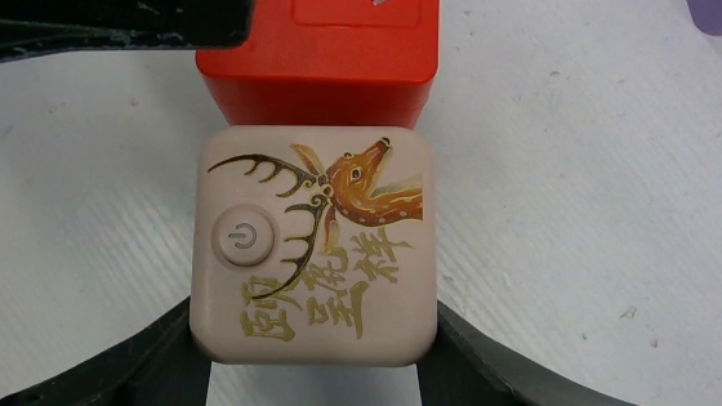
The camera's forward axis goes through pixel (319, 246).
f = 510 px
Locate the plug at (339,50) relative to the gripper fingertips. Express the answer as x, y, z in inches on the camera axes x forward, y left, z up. -1.1, -0.2, 2.6
